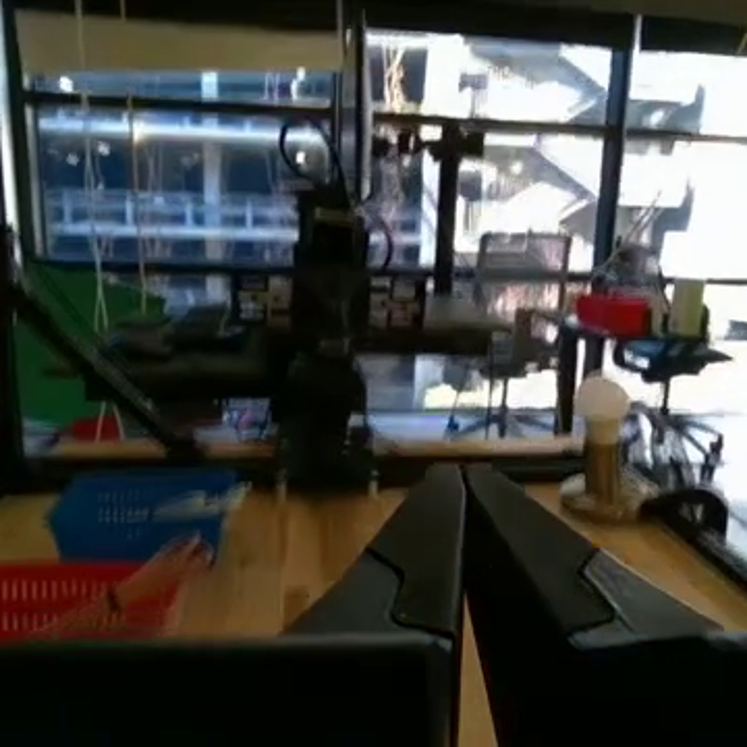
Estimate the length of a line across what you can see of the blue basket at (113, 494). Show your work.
Real span ~ 15.4 cm
Edges: (48, 521), (226, 511)
Span in the image = sqrt((226 - 48)**2 + (521 - 511)**2) = 178 px
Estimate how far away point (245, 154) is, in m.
3.438
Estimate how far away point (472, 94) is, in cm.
352.9
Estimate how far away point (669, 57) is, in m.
3.616
